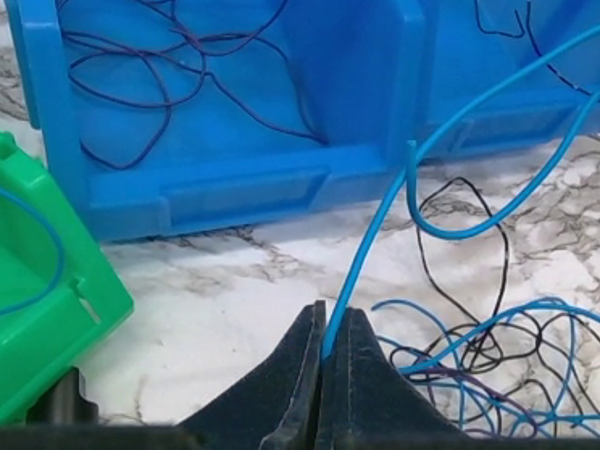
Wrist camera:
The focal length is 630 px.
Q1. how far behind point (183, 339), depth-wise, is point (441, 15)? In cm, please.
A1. 14.1

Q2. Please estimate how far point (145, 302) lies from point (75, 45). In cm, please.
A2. 14.7

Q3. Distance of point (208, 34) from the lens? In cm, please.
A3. 36.9

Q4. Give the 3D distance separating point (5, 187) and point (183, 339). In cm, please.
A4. 10.1

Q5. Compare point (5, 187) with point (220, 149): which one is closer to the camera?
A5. point (5, 187)

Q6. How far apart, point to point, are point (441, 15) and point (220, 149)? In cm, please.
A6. 19.6

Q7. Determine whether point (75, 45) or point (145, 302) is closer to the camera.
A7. point (145, 302)

